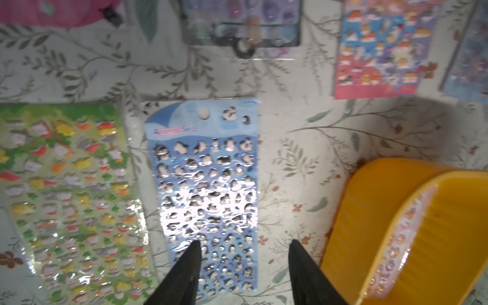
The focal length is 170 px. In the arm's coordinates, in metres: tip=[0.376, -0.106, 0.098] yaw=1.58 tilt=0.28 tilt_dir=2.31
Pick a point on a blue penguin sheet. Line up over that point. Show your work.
Blue penguin sheet: pixel (208, 171)
Spot straight below the gripper: (227, 182)
Gap right in the image ≈ -0.018 m
Gap up in the image ≈ 0.012 m
Image right, in the arm's axes = (cos(yaw), sin(yaw)) = (cos(1.58), sin(1.58)) = (-0.009, 1.000)
Image up, in the arm's axes = (-sin(yaw), cos(yaw)) = (-1.000, -0.009)
Move = gap right * image right + gap up * image up = -0.018 * (-0.009, 1.000) + 0.012 * (-1.000, -0.009) = (-0.012, -0.018) m
Target = tip + move = (0.376, -0.106) + (-0.012, -0.018) = (0.364, -0.124) m
Distance to move = sqrt((-0.012)^2 + (-0.018)^2) = 0.022 m
Already lined up (within 0.02 m)? 0.022 >= 0.02, so no
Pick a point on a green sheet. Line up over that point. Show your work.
Green sheet: pixel (65, 197)
Spot straight below the gripper: (227, 182)
Gap right in the image ≈ -0.138 m
Gap up in the image ≈ -0.001 m
Image right, in the arm's axes = (cos(yaw), sin(yaw)) = (cos(1.58), sin(1.58)) = (-0.009, 1.000)
Image up, in the arm's axes = (-sin(yaw), cos(yaw)) = (-1.000, -0.009)
Move = gap right * image right + gap up * image up = -0.138 * (-0.009, 1.000) + (-0.001) * (-1.000, -0.009) = (0.002, -0.138) m
Target = tip + move = (0.376, -0.106) + (0.002, -0.138) = (0.378, -0.244) m
Distance to move = sqrt(0.002^2 + (-0.138)^2) = 0.138 m
Already lined up (within 0.02 m)? 0.138 >= 0.02, so no
